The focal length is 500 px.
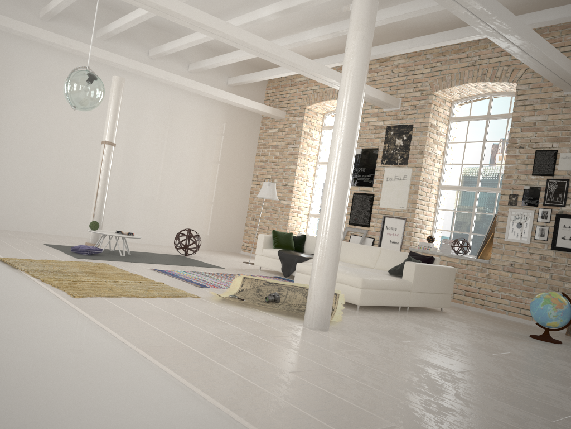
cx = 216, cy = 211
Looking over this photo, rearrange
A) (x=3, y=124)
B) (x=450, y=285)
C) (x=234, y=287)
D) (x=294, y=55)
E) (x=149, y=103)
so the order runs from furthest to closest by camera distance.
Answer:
(x=149, y=103) > (x=3, y=124) > (x=294, y=55) > (x=450, y=285) > (x=234, y=287)

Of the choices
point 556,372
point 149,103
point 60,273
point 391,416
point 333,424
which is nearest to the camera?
point 333,424

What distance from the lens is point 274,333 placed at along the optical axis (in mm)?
4194

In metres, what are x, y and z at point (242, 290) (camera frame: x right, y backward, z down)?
(0.32, -6.12, 0.96)

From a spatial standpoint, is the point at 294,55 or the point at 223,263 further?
the point at 223,263

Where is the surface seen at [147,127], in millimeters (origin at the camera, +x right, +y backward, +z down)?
(-1550, -11086, -1889)

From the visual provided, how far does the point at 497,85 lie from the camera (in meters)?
8.42

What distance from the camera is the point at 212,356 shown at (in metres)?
3.24

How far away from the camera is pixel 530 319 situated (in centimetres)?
741

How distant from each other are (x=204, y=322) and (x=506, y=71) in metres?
7.03

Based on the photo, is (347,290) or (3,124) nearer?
(347,290)

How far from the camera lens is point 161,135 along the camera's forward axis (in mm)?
11306

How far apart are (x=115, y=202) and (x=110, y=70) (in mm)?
2795

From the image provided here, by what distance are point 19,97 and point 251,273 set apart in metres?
5.50

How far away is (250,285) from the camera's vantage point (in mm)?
6166

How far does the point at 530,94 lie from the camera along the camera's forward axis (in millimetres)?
7802

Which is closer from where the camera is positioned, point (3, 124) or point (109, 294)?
point (109, 294)

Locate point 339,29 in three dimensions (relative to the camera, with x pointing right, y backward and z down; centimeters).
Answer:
(196, -795, -291)

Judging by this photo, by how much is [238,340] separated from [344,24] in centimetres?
599

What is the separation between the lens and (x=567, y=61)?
6.58 m

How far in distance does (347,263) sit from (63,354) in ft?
19.2

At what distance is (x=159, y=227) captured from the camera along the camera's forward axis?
452 inches

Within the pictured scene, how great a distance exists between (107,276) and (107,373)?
317cm
